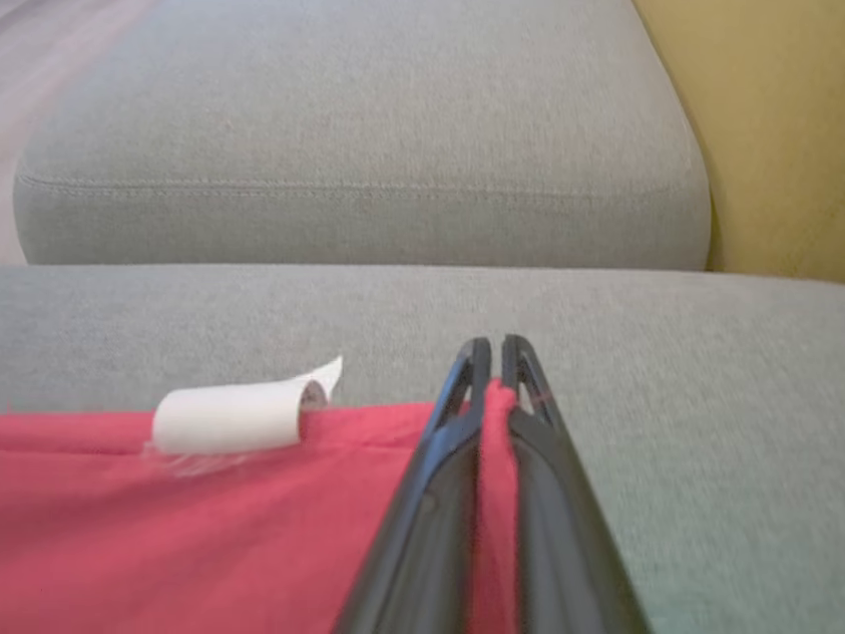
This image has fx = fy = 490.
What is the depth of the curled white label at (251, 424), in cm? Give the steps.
Real span: about 2.4 cm
Opposite edges: (243, 384), (257, 451)
Span in pixels = sqrt((257 - 243)^2 + (451 - 384)^2) = 68 px
Depth = focal length * real span / span in pixels = 490 * 2.4 / 68 = 17.3 cm
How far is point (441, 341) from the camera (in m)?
0.21
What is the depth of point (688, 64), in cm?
46.4
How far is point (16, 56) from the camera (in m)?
1.15
